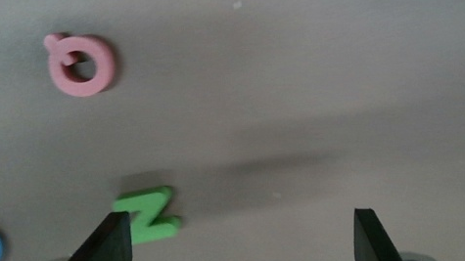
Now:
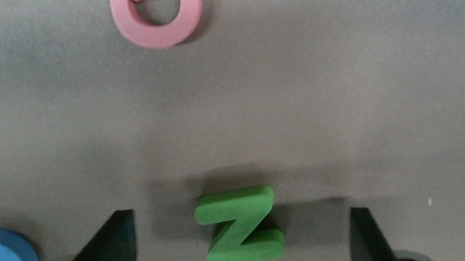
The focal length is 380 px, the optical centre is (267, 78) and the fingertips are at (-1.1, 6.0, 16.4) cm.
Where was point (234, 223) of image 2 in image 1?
[141, 212]
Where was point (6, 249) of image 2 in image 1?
out of view
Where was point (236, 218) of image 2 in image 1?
[142, 209]
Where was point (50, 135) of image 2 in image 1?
[9, 154]
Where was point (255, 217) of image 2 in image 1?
[157, 208]
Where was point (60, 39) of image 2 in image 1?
[15, 90]
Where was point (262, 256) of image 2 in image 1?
[162, 234]
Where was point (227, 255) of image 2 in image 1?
[138, 234]
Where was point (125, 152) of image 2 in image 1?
[64, 165]
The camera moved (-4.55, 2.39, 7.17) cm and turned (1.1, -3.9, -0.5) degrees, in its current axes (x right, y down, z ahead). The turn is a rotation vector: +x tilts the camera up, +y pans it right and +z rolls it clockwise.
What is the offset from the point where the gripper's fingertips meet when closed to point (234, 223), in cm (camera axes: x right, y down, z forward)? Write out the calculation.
Match in image 1: (141, 212)
Lens distortion: small
Corrected for the turn = (141, 212) rotated by (-1.1, 3.9, 0.5) degrees = (167, 216)
Parallax in x = 167 - 234 = -67 px
Pixels from centre = 167 - 267 = -100 px
Depth = (focal length × move right - pixels from centre × move ahead) / parallax = (380 × (-4.55) - (-100) × 7.17) / (-67) = (-1729 - (-717)) / (-67) = -1012 / (-67) = 15.1 cm
Right of the camera = (x - centre x) × depth / focal length = (234 - 267) × 15.1 / 380 = -1.3 cm
Down from the camera = (y - centre y) × depth / focal length = (223 - 78) × 15.1 / 380 = 5.8 cm
From the fingertips = (right, down, depth) - fingertips = (-1.3, 5.8, 15.1) - (-1.1, 6.0, 16.4) = (-0.2, -0.2, -1.3) cm
If I closed now, would that point be between the fingertips? yes
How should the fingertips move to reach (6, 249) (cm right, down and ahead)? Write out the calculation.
Match in image 1: out of view, so can't triangulate
Estimated depth ≈ 15.5 cm
Right of the camera ≈ -10.8 cm
Down from the camera ≈ 7.1 cm
From the fingertips = (right, down, depth) - fingertips = (-10.8, 7.1, 15.5) - (-1.1, 6.0, 16.4) = (-9.7, 1.1, -0.9) cm
If I closed now, would that point be between the fingertips? no
